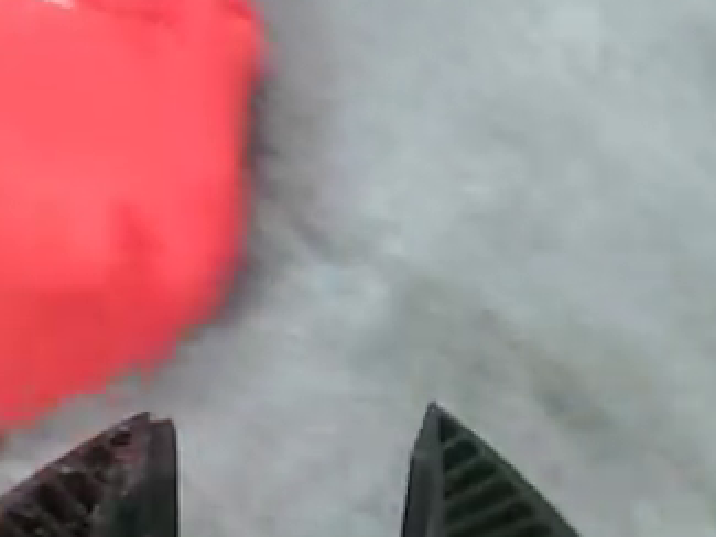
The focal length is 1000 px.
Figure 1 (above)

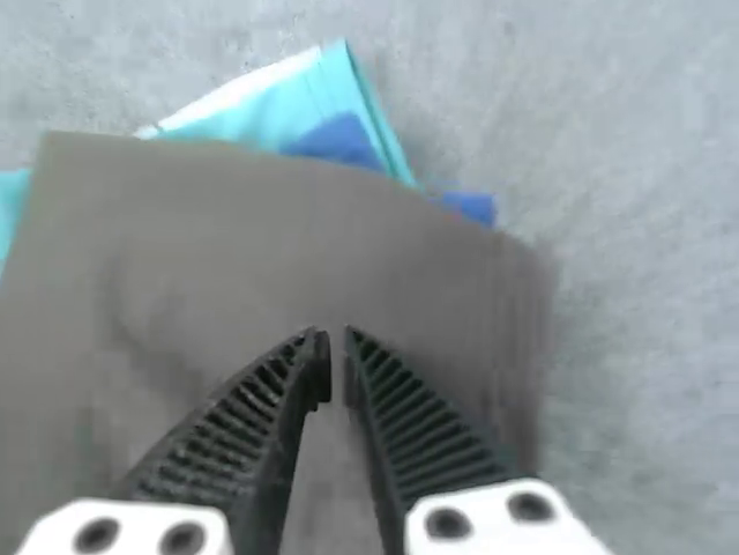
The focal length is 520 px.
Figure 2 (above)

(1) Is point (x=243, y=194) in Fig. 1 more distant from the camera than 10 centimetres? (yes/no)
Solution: yes
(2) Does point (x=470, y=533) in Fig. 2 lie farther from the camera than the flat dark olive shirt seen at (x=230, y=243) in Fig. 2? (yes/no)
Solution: no
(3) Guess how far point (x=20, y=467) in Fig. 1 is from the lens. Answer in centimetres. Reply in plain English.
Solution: I'd say 17.1 centimetres.
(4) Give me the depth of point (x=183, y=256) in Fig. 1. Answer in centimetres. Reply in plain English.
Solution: Estimated at 16.0 centimetres.
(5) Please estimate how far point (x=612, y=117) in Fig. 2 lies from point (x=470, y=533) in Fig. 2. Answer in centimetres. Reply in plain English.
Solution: The distance is about 25.2 centimetres.
